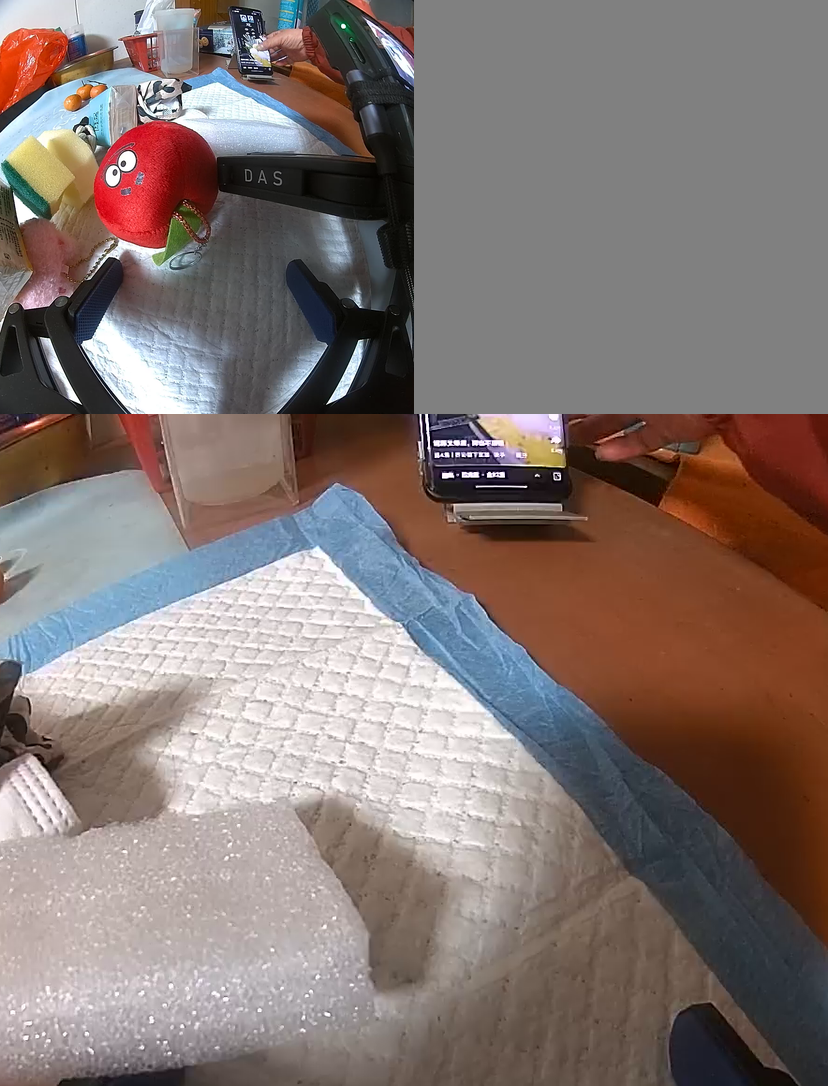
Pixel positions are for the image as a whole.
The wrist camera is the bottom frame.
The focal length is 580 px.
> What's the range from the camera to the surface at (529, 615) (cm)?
Approximately 21cm
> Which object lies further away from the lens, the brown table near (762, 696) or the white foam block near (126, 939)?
The brown table
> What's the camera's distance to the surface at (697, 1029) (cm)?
Approximately 9cm
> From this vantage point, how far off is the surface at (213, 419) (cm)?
Approximately 27cm
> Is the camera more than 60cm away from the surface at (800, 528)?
No
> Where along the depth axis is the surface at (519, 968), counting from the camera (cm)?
Approximately 11cm
